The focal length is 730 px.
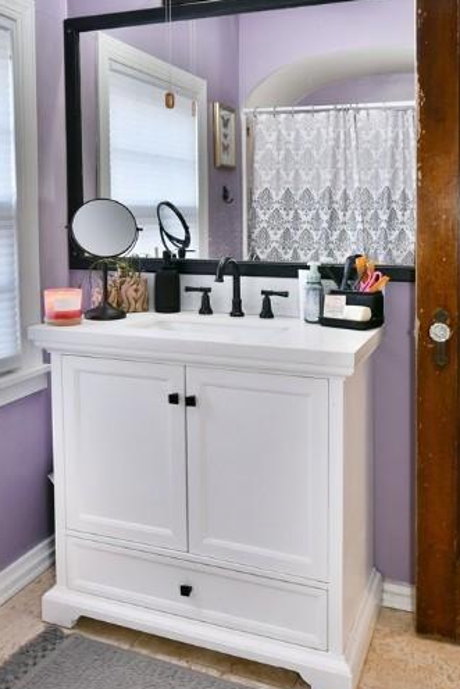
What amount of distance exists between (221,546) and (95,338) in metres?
0.69

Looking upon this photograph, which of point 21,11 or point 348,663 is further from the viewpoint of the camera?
point 21,11

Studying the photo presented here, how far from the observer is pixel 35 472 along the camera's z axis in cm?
264

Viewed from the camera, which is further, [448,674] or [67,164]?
[67,164]

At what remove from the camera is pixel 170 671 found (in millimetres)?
2102

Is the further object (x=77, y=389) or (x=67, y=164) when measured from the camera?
(x=67, y=164)

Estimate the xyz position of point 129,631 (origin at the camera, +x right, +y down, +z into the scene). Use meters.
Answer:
(-0.31, 0.88, 2.31)

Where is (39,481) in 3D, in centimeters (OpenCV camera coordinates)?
(-69, 49, 267)

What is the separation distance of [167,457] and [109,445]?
0.20 metres

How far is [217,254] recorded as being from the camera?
2.52m

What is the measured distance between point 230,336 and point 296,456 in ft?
1.23

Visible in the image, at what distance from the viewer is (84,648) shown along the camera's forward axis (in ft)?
7.24

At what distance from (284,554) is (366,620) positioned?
42cm

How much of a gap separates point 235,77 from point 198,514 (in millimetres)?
1421

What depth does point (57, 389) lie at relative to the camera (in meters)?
2.24

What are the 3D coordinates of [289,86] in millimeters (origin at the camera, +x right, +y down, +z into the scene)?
(197, -848, 2342)

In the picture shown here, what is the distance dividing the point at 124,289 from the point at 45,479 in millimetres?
765

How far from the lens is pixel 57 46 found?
8.50 ft

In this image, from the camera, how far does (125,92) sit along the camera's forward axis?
260 centimetres

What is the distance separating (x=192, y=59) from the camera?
2463 mm

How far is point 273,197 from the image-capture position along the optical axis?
2.42m
